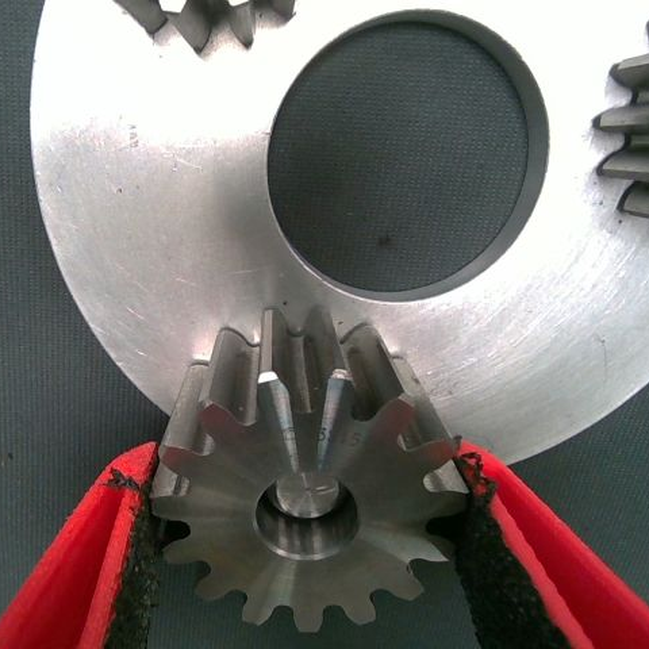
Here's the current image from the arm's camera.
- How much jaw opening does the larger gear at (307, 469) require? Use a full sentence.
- The estimated width of the larger gear at (307, 469) is 4.3 cm.
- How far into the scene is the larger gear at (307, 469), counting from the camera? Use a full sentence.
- The larger gear at (307, 469) appears at a camera distance of 7.7 cm.
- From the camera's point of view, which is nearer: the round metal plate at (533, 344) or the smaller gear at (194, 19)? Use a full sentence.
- In the comparison between the round metal plate at (533, 344) and the smaller gear at (194, 19), the closer to the camera is the smaller gear.
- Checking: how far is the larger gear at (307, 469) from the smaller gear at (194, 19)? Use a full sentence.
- The actual distance between the larger gear at (307, 469) and the smaller gear at (194, 19) is close to 7.0 cm.
